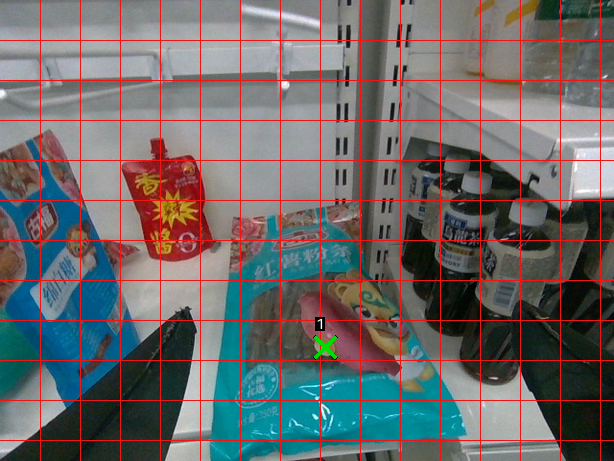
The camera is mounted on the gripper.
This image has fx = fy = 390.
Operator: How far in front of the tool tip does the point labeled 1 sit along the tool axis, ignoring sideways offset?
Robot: about 6.9 inches
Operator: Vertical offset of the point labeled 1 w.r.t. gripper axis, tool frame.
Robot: 7.5 inches down
